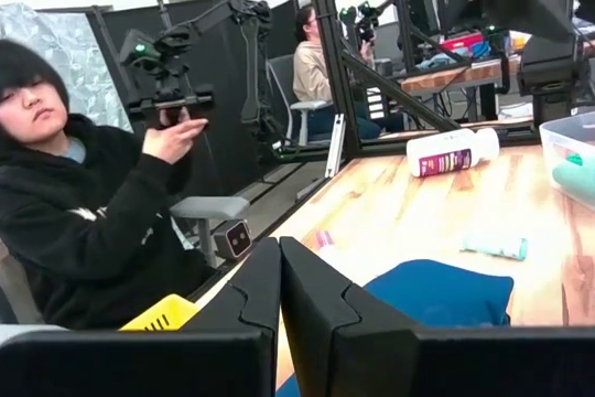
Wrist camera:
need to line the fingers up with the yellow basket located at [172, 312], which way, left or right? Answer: left
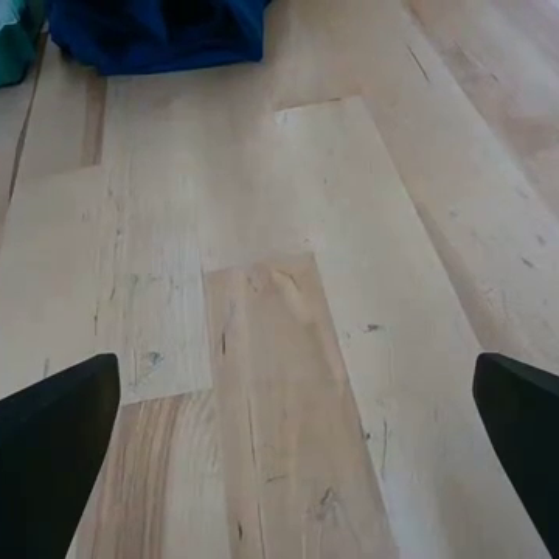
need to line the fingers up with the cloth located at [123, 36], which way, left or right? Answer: left
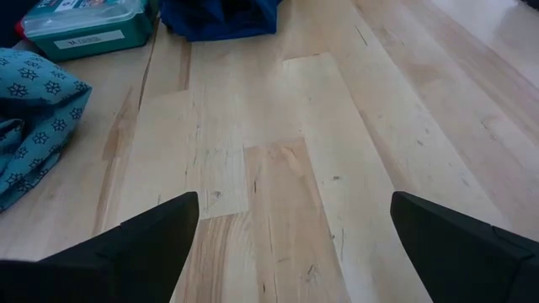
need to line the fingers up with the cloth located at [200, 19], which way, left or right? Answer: left
